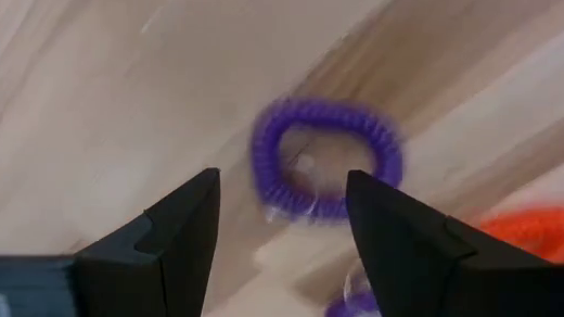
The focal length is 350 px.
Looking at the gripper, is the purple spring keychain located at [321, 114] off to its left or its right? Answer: Right
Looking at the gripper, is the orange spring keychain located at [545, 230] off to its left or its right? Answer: Right
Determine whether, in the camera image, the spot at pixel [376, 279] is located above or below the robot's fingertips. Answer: Below
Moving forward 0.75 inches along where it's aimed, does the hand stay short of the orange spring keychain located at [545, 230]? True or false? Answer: False
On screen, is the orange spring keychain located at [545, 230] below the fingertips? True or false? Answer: True
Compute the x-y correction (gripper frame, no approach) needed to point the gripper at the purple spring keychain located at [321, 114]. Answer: Right: 10 millimeters and up: 20 millimeters
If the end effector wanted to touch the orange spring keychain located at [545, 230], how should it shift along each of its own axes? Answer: Right: 93 millimeters, down: 22 millimeters and forward: 9 millimeters
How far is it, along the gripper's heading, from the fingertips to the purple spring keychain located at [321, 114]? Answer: 12 millimeters
